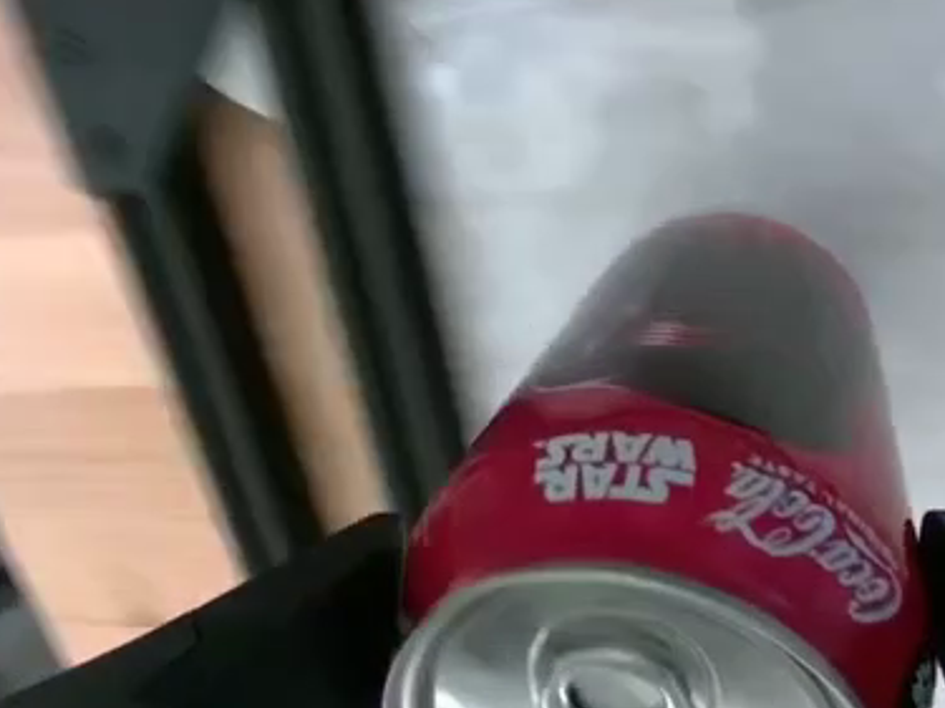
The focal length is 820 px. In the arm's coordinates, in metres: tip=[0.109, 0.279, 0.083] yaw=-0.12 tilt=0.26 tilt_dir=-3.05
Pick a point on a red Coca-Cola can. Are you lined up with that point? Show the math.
Red Coca-Cola can: at (684, 510)
Going straight down, the gripper lands at: (651, 545)
Error right in the picture ~ 0.007 m
Error up in the picture ~ 0.021 m
Picture right, in the arm's axes = (cos(yaw), sin(yaw)) = (cos(-0.12), sin(-0.12)) = (0.993, -0.120)
Picture up, in the arm's axes = (-sin(yaw), cos(yaw)) = (0.120, 0.993)
Move = error right * picture right + error up * picture up = 0.007 * (0.993, -0.120) + 0.021 * (0.120, 0.993) = (0.009, 0.020) m
New position = tip + move = (0.109, 0.279) + (0.009, 0.020) = (0.118, 0.299) m
Length of the move = sqrt(0.009**2 + 0.020**2) = 0.022 m
Lined up (within 0.02 m)? 0.022 >= 0.02, so no
